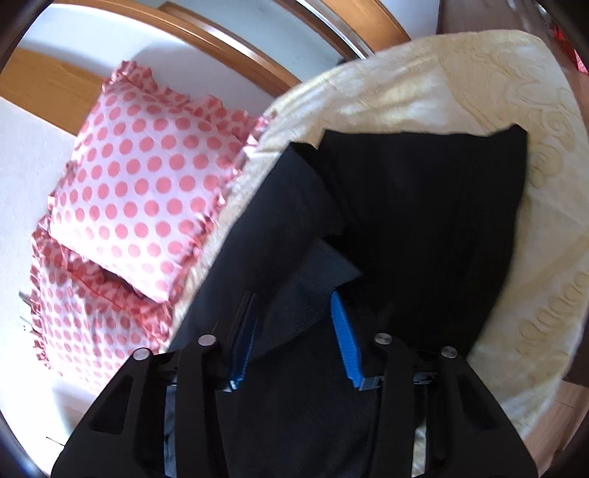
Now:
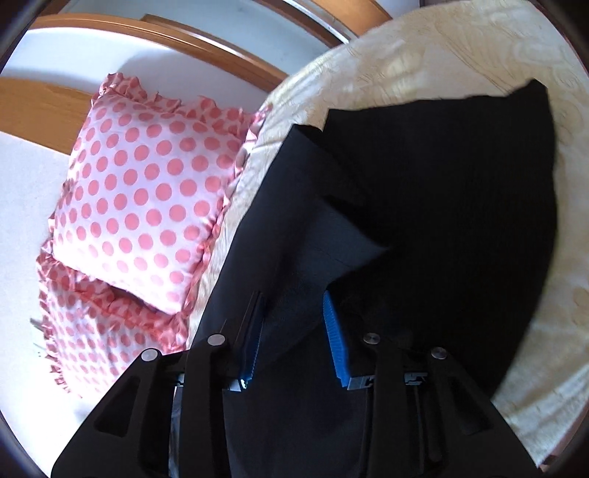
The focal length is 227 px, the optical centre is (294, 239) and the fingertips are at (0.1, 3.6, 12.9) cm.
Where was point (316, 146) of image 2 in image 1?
[308, 165]
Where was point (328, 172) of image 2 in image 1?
[314, 192]
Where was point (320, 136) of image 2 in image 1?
[312, 156]
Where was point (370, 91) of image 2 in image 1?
[365, 115]
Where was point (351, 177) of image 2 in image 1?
[334, 199]
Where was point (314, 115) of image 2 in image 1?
[312, 131]
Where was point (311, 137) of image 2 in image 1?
[305, 156]
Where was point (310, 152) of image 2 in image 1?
[301, 170]
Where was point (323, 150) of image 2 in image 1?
[313, 170]
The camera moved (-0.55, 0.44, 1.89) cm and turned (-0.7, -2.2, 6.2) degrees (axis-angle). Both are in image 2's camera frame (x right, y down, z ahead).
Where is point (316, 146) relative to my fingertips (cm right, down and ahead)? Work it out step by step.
In image 1: (308, 165)
Lens distortion: too large to triangulate
Depth ~ 14.6 cm
Right of the camera ~ 1.5 cm
Down from the camera ~ -6.4 cm
From the fingertips = (right, down, depth) - fingertips = (1.5, -6.4, 14.6) - (0.1, 3.6, 12.9) = (1.4, -10.0, 1.7) cm
If I closed now, would that point be between the fingertips? no
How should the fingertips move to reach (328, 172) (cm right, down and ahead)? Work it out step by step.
In image 1: (314, 192)
Lens distortion: too large to triangulate
Depth ~ 14.1 cm
Right of the camera ~ 2.2 cm
Down from the camera ~ -4.3 cm
From the fingertips = (right, down, depth) - fingertips = (2.2, -4.3, 14.1) - (0.1, 3.6, 12.9) = (2.1, -7.9, 1.2) cm
If I closed now, would that point be between the fingertips? no
